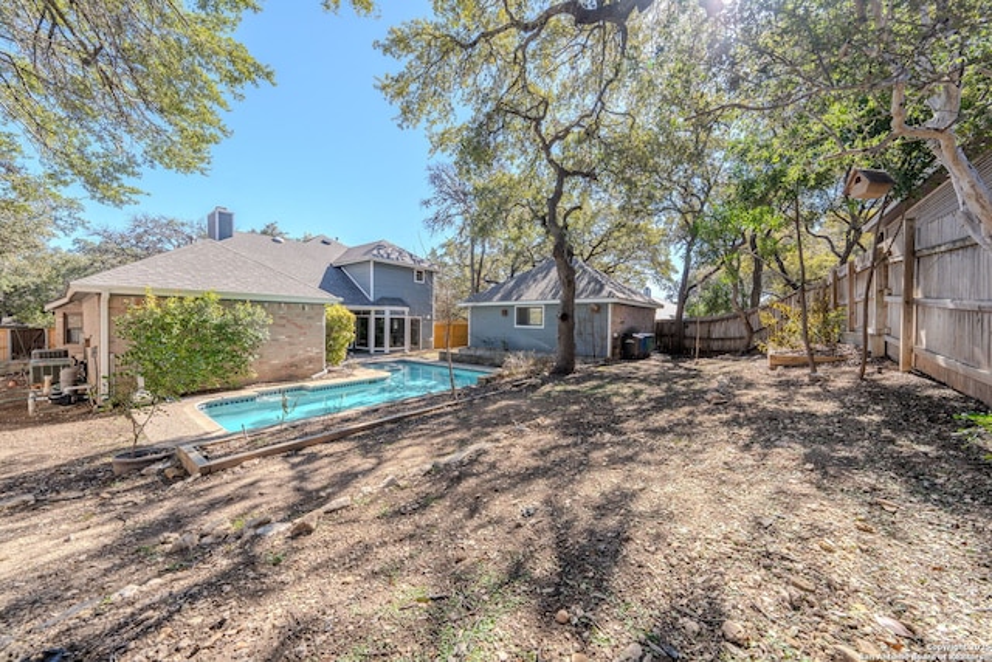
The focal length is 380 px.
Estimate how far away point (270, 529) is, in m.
3.008
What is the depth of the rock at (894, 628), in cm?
156.8
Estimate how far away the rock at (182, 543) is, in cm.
294.5
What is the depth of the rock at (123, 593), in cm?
233.2
